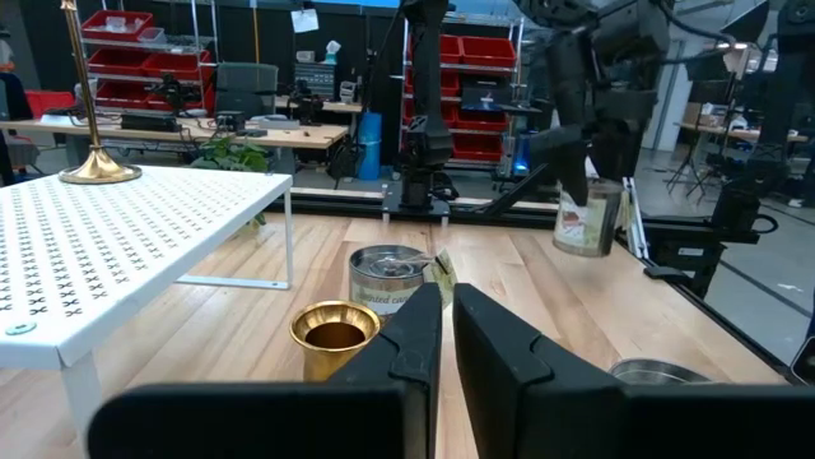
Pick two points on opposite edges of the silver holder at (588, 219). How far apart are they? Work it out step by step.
Physical size ≈ 10.9 cm
Edges: (577, 255), (599, 179)
Apparent size = √((599 − 577)² + (255 − 179)²) = 79 px
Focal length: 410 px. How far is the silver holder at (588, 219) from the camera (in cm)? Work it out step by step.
Distance from the camera = focal length × physical size ÷ apparent size = 410 × 10.9 ÷ 79 = 56.6 cm
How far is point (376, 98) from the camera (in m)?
4.528
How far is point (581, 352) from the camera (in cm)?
41.0
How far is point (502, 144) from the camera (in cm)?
447.2
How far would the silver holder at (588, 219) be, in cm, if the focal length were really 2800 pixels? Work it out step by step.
Distance from the camera = focal length × physical size ÷ apparent size = 2800 × 10.9 ÷ 79 = 386.3 cm
